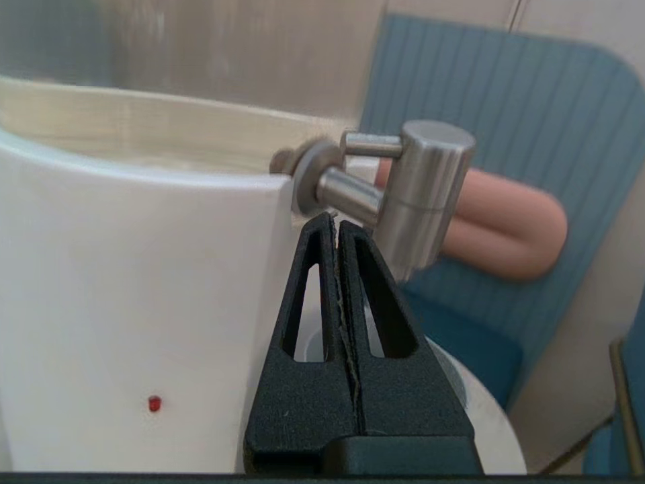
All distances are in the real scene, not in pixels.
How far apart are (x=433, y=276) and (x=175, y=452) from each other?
1.016 meters

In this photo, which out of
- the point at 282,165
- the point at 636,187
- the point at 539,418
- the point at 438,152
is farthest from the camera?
the point at 539,418

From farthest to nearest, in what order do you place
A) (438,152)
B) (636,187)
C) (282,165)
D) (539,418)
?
(539,418) > (636,187) > (282,165) > (438,152)

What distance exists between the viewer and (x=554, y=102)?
899 mm

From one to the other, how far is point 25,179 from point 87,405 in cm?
11.5

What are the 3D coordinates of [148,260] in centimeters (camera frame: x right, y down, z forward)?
(-6.9, 0.7, 17.2)

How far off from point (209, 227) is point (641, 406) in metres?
0.806

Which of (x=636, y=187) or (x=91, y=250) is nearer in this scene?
(x=91, y=250)

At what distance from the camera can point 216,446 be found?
0.767ft

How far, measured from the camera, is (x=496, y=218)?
3.235ft

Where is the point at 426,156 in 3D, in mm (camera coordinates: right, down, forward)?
(36, -29, 155)

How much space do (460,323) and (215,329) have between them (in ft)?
3.489

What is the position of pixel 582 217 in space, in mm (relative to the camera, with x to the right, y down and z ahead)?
(532, -50, 943)

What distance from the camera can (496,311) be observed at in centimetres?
110.5

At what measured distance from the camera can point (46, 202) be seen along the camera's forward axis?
15.9 cm

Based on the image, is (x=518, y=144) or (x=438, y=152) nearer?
(x=438, y=152)

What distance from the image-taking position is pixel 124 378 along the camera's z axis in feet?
0.652

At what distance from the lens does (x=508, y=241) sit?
39.27 inches

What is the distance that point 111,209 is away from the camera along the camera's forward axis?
0.159 meters

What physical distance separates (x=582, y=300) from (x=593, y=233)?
156 mm

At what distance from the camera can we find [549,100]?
2.959 ft

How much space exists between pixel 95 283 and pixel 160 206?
0.046m

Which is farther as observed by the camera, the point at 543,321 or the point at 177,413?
the point at 543,321
